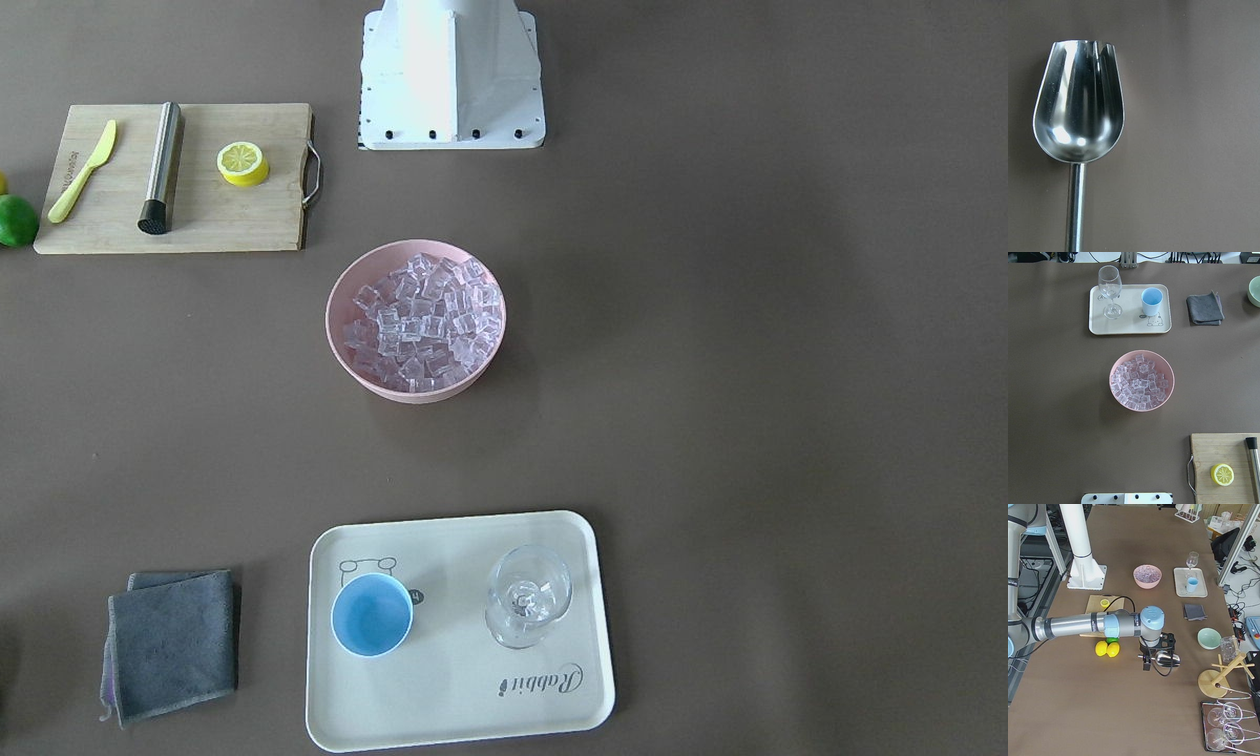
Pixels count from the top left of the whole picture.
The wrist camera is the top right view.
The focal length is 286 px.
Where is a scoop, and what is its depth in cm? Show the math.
Location: (1078, 124)
Endpoints: (1034, 134), (1106, 154)
Span in the image = √((1106 − 1034)² + (154 − 134)²) = 75 px
Real span ≈ 7.7 cm
Distance from the camera = focal length × real span ÷ span in the image = 286 × 7.7 ÷ 75 = 29.4 cm
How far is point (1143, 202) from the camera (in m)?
0.35
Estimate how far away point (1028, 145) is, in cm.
34.5
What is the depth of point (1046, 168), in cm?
34.5
